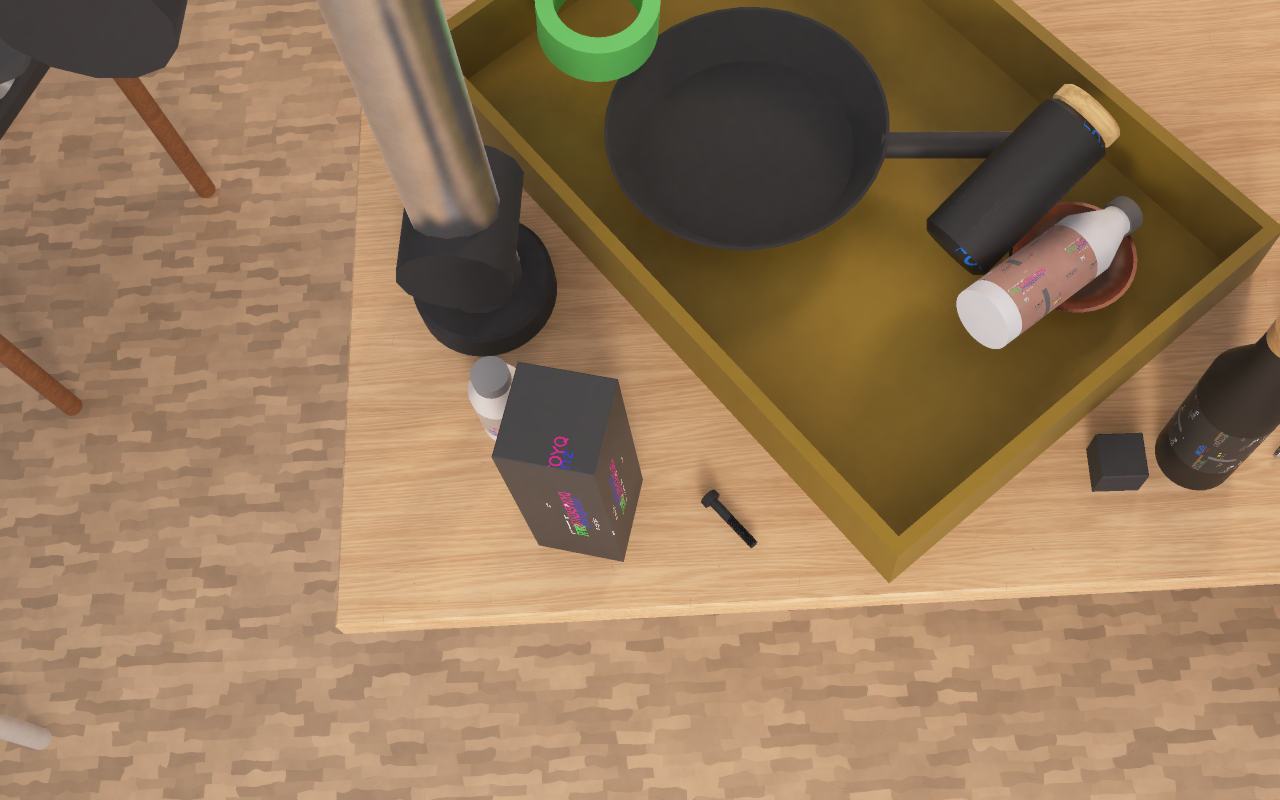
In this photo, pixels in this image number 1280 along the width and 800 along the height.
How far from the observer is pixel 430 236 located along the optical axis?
1.02 m

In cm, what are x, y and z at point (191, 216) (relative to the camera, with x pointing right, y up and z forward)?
(-67.3, 27.5, 208.8)

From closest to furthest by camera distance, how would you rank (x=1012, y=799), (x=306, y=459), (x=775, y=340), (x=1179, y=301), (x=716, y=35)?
(x=1179, y=301) → (x=775, y=340) → (x=716, y=35) → (x=1012, y=799) → (x=306, y=459)

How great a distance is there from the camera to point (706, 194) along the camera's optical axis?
3.924 feet

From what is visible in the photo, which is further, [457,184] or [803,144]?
[803,144]

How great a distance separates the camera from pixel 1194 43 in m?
1.22

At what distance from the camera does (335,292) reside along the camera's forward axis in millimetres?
2019

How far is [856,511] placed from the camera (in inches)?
39.75

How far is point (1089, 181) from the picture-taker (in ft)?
3.85

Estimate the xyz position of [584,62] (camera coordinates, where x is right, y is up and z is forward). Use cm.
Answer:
(-4.7, 28.3, 116.8)

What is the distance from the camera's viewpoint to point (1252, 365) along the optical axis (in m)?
0.91

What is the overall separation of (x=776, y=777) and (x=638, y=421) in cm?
75.5

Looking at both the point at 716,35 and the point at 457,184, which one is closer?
the point at 457,184

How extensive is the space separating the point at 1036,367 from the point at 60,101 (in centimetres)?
168.9

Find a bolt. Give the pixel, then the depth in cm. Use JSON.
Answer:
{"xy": [727, 517], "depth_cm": 108.2}

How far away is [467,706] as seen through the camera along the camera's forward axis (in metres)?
1.78

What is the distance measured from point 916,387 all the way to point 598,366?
0.850 feet

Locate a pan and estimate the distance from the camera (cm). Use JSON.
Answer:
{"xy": [758, 130], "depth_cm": 121.6}

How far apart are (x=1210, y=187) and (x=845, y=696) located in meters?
0.87
